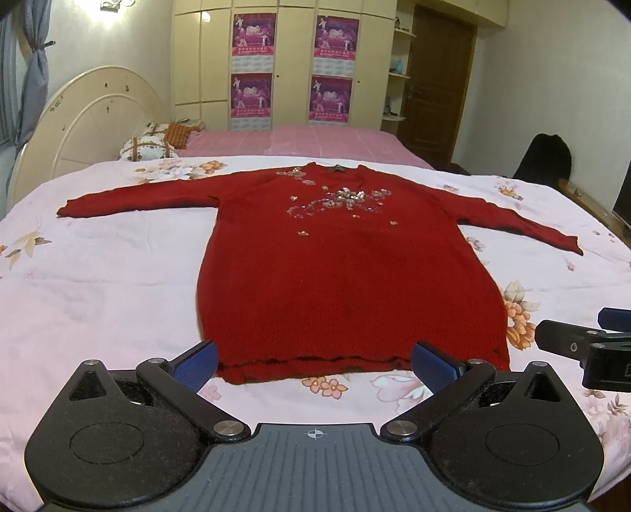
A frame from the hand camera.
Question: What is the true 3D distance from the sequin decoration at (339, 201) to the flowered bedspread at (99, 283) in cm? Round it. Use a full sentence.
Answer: The actual distance between the sequin decoration at (339, 201) and the flowered bedspread at (99, 283) is close to 45cm.

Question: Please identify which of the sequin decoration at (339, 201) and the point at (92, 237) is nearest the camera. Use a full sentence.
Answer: Between the point at (92, 237) and the sequin decoration at (339, 201), the nearer to the camera turns out to be the point at (92, 237).

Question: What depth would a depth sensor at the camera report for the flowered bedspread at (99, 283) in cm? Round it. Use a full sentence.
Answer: Looking through the camera, the flowered bedspread at (99, 283) is about 33cm away.

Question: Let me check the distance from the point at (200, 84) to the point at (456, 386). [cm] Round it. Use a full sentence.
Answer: Measured point to point, the point at (200, 84) and the point at (456, 386) are 307cm apart.

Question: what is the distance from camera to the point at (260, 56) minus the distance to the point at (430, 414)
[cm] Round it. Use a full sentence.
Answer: The depth of the point at (260, 56) minus the depth of the point at (430, 414) comes out to 208cm.

